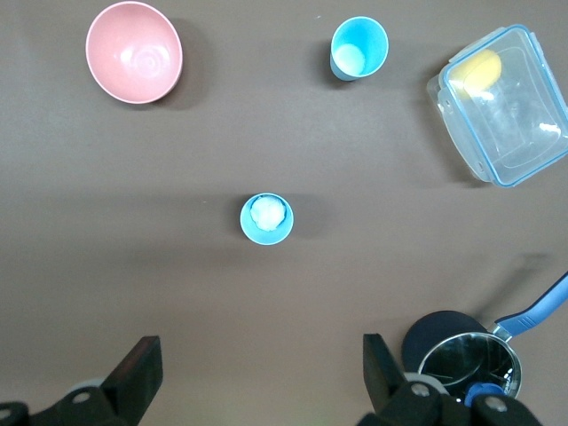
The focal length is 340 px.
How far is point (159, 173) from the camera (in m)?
0.559
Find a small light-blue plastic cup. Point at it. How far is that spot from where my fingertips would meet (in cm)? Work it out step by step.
Where the fingertips would meet: pixel (263, 339), depth ≈ 16.4 cm
Small light-blue plastic cup: pixel (359, 42), depth ≈ 51.0 cm
Ahead = object depth − fingertip depth = 51.0 − 16.4 = 34.6 cm
Right of the fingertips ≈ 12.1 cm
Down from the fingertips ≈ -31.7 cm
Straight-line distance = √(ahead² + right² + down²) = √(34.6² + 12.1² + (-31.7)²) = 48.5 cm
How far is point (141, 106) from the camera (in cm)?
53.9
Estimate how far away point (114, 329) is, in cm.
60.8
